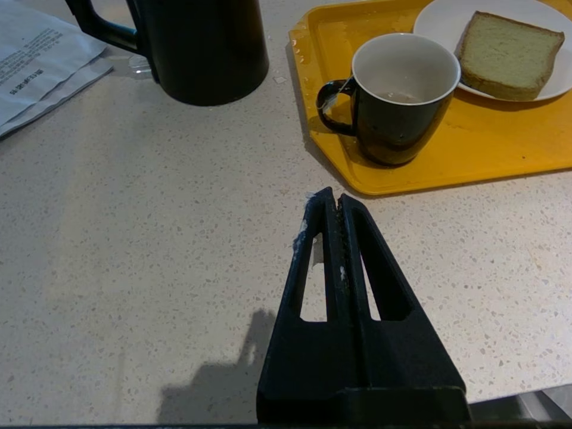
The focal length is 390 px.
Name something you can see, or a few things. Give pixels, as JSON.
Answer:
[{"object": "mug", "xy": [398, 101]}]

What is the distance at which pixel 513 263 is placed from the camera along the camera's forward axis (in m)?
0.332

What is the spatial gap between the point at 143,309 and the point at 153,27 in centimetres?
26.2

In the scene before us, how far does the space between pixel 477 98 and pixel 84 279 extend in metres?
0.449

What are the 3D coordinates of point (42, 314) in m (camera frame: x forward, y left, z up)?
(0.328, 0.203, -0.084)

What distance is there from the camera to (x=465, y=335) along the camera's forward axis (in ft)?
0.994

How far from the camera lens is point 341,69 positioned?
1.533ft

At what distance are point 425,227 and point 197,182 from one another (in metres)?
0.225

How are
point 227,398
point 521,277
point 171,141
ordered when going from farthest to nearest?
point 171,141, point 521,277, point 227,398

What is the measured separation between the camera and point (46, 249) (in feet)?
1.178

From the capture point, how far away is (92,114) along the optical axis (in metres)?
0.444

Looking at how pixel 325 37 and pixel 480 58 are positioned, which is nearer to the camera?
pixel 480 58

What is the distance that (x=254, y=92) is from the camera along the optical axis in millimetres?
454

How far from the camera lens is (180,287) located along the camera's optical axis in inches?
13.17

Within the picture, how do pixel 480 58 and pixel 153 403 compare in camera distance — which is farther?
pixel 480 58

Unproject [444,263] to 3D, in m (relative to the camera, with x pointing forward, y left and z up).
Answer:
(0.335, -0.141, -0.043)

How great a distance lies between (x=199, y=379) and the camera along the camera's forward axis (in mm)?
296

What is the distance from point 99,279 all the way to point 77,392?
9.2cm
